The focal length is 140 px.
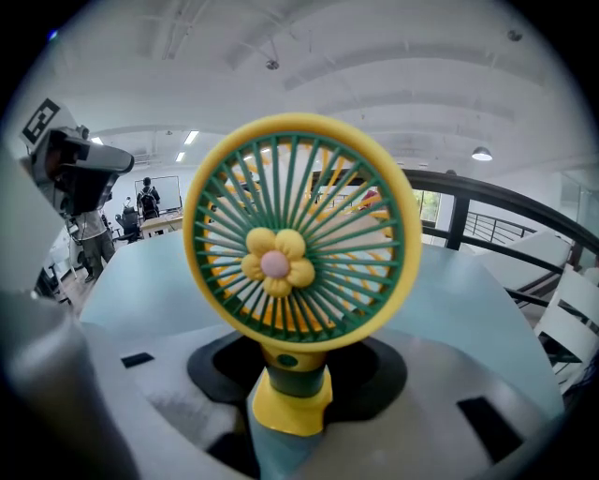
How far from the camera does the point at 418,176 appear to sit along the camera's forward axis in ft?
1.364

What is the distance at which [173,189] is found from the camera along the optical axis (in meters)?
2.876

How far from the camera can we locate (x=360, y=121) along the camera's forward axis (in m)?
3.324

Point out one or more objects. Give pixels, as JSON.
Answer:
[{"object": "fan", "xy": [300, 234]}]

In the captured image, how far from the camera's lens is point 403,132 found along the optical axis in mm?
3232
